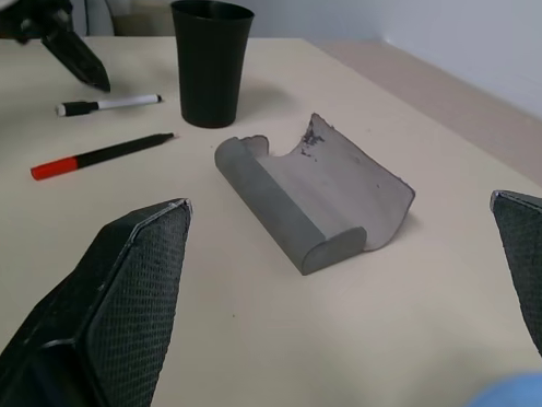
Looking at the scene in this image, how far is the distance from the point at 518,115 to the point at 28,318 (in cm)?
71.0

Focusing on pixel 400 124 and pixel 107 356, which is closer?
pixel 107 356

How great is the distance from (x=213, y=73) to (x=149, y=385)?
1.255 feet

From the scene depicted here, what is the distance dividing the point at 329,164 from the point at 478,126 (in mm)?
301

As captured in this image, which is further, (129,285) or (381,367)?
(381,367)

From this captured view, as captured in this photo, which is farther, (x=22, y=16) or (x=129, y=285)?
(x=22, y=16)

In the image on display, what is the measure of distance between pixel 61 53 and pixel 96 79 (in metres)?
0.043

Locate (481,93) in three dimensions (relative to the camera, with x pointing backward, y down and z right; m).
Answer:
(-0.672, -0.179, 0.343)

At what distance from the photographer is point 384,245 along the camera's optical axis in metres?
0.334

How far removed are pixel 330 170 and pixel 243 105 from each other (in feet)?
0.579

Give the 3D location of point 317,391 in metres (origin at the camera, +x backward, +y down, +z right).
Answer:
(-0.230, 0.099, 0.025)

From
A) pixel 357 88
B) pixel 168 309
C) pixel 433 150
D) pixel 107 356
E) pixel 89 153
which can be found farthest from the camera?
pixel 357 88

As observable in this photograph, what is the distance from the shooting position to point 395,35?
0.799 m

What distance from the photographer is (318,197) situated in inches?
14.96

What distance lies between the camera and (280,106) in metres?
0.535

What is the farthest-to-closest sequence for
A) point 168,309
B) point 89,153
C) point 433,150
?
point 433,150 > point 89,153 > point 168,309

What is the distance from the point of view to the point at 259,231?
33.4 centimetres

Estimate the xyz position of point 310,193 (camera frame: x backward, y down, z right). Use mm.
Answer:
(-384, -10, 36)

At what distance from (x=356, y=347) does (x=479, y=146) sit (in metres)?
0.372

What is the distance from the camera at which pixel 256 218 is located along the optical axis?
0.348m

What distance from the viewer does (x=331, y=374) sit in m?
0.238

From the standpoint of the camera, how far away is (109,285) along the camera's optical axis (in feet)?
0.214

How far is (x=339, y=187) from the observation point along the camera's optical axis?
38.8 cm
